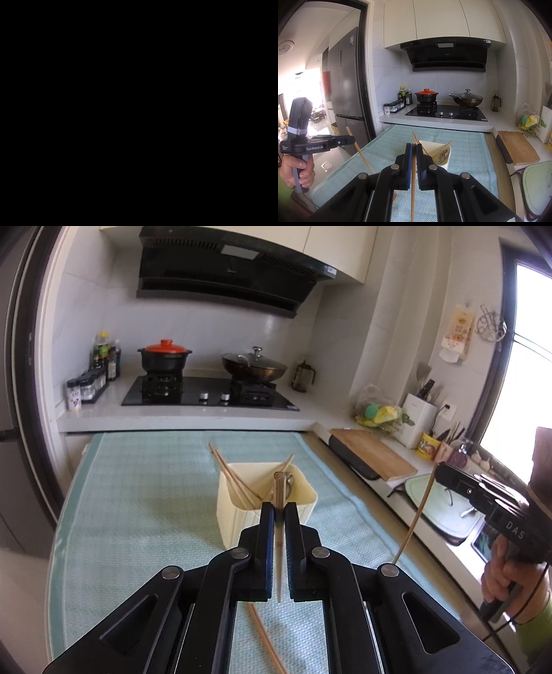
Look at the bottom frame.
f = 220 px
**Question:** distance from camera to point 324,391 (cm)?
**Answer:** 121.0 cm.

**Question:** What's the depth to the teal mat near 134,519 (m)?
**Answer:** 0.372 m.

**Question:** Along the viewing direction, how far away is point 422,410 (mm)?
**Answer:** 861 mm.

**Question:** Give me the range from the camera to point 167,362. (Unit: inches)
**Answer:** 30.4 in.

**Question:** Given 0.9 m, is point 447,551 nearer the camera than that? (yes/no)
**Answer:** Yes.

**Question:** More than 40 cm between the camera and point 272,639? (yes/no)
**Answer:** No.

